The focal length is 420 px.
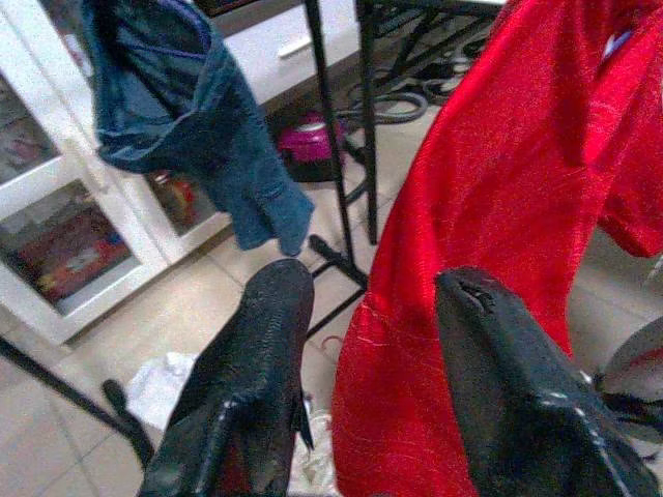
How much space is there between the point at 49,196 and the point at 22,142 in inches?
5.29

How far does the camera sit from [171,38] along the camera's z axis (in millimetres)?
550

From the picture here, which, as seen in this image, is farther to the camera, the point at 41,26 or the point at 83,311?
the point at 83,311

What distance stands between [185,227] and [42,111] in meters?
0.45

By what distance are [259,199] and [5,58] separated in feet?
1.72

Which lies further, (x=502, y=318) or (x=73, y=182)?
(x=73, y=182)

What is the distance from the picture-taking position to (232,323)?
0.07 meters

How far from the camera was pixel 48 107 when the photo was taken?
0.81m

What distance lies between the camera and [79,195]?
96.5cm

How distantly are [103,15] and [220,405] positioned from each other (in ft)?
2.11

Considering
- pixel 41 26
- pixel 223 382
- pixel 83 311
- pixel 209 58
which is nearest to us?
pixel 223 382

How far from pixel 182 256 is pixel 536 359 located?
1.20 meters

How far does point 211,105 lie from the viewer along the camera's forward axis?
0.55 metres

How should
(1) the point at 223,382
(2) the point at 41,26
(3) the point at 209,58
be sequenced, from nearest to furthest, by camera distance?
(1) the point at 223,382, (3) the point at 209,58, (2) the point at 41,26

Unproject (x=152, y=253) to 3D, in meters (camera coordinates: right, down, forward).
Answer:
(-0.489, 0.011, 1.111)

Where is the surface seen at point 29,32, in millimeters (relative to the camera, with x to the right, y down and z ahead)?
(-546, -385, 739)

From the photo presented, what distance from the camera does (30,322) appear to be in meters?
0.96

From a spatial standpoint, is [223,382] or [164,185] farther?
[164,185]

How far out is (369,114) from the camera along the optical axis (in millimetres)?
924

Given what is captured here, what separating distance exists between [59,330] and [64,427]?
237 mm

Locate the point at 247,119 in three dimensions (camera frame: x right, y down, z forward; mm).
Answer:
(-129, -185, 600)

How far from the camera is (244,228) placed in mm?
786

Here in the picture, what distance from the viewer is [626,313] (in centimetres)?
95.3
